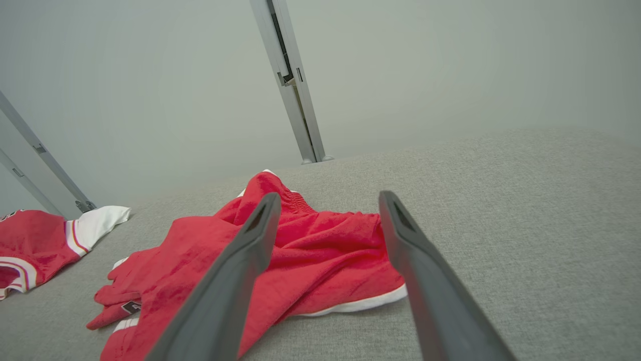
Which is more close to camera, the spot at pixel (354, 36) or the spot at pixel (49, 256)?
spot at pixel (49, 256)
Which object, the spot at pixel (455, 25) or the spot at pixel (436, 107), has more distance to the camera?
spot at pixel (436, 107)
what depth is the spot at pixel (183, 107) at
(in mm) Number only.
733
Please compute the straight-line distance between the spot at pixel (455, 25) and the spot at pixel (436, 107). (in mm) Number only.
188
